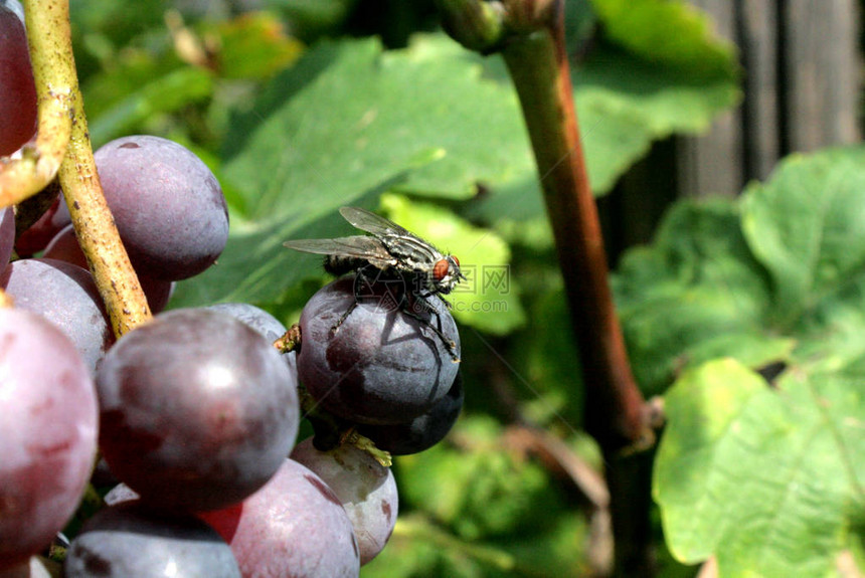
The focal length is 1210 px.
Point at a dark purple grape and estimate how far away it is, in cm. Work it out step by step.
Position in the image: (195, 409)
Endpoints: (99, 371), (292, 445)
Span in the image = sqrt((292 - 99)**2 + (445 - 371)**2) = 207 px
Actual span ~ 1.8 cm
Distance from the camera = focal length * actual span / span in the image = 1210 * 1.8 / 207 = 10.5 cm
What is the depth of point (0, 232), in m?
0.115
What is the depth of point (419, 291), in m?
0.124
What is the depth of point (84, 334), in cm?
11.9
